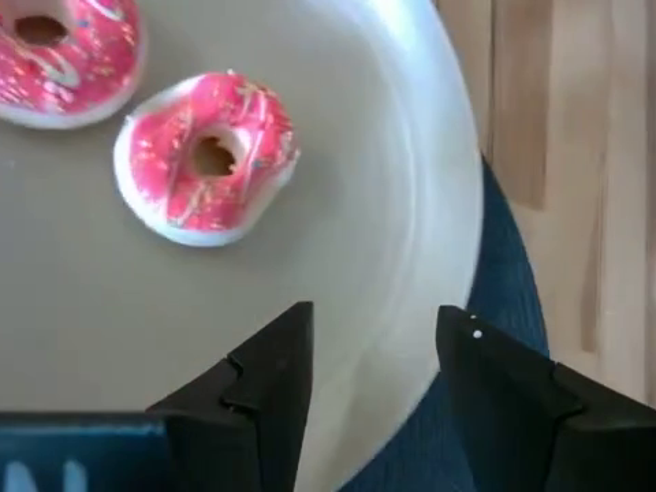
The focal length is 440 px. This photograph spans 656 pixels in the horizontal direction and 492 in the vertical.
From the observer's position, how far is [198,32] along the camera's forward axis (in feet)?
0.466

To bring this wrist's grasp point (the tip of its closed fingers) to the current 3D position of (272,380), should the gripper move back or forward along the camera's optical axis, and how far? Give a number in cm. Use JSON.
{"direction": "back", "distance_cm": 4.3}

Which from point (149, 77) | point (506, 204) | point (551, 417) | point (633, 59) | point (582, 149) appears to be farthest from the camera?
point (633, 59)

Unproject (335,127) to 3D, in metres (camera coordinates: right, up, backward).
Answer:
(0.003, 0.042, -0.158)

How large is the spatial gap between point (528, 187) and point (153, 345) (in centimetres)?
17.8

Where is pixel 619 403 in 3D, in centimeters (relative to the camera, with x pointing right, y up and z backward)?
(4.1, -2.2, -6.0)

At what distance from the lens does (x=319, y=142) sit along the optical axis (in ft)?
0.510

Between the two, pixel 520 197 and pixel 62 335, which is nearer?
pixel 62 335

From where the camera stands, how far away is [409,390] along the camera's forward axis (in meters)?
0.129

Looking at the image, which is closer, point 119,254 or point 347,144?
point 119,254

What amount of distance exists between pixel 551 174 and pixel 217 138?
0.172 metres

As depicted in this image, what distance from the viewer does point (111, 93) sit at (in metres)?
0.113

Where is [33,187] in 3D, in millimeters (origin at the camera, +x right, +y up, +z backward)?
(-77, 15, -117)

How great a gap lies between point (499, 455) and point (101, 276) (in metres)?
0.106

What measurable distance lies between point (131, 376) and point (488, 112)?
0.182 meters

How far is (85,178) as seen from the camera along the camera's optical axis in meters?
0.123

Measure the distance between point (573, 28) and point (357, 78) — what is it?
164mm

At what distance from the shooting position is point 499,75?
0.693ft

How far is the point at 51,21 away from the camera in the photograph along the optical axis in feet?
0.368

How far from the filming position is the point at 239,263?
5.47 inches

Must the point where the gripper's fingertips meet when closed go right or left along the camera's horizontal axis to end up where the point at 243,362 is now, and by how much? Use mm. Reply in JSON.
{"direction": "left", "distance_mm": 28}

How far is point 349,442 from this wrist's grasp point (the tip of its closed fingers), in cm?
3.7

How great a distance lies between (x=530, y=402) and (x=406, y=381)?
0.069 m

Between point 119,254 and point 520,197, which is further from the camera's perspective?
point 520,197

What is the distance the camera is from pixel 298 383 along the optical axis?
0.082m

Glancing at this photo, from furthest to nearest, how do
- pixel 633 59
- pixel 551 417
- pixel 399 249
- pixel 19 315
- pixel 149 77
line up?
pixel 633 59, pixel 399 249, pixel 149 77, pixel 19 315, pixel 551 417

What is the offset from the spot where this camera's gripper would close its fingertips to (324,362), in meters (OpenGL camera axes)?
(-0.015, -0.016, -0.030)
